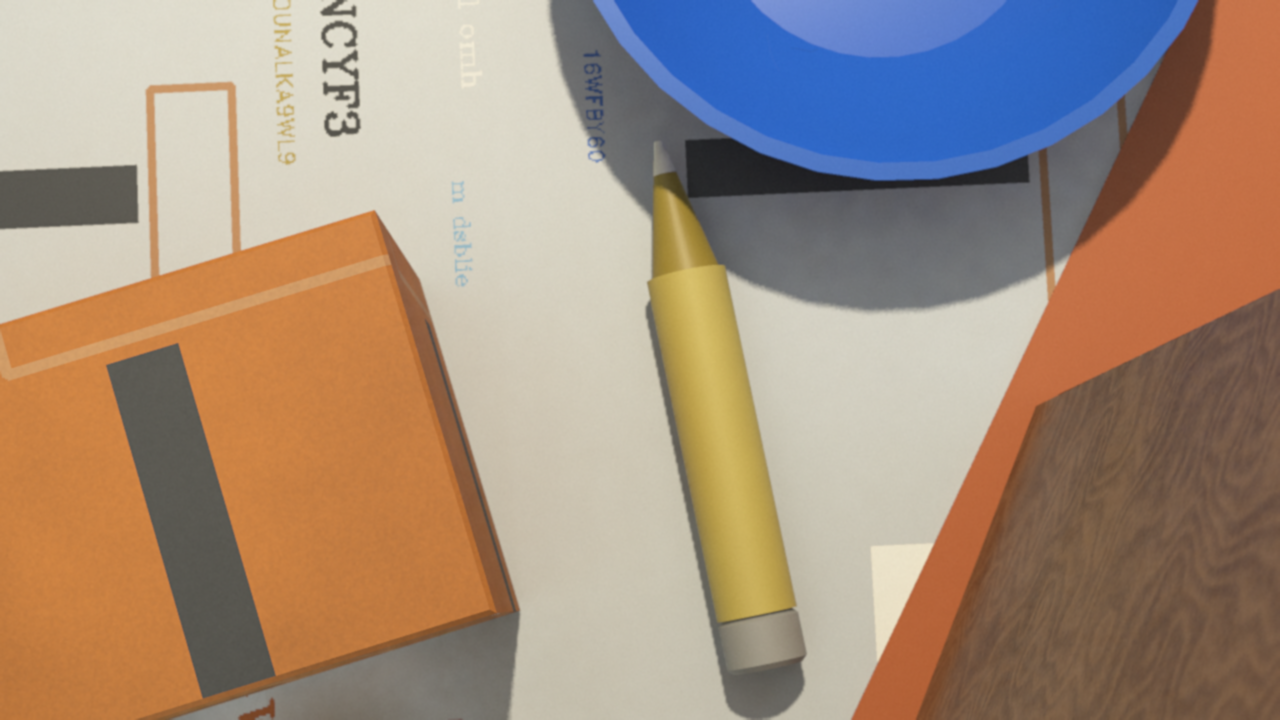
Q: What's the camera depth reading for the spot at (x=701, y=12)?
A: 44.2 centimeters
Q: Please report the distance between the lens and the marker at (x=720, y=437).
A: 43.1 centimeters
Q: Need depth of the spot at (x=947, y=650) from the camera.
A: 43.3 centimeters
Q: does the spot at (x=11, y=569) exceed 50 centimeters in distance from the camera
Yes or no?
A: no
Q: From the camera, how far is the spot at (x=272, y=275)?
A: 36.5 centimeters
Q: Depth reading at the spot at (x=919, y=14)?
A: 44.9 centimeters
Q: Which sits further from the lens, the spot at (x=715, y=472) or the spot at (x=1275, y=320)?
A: the spot at (x=715, y=472)
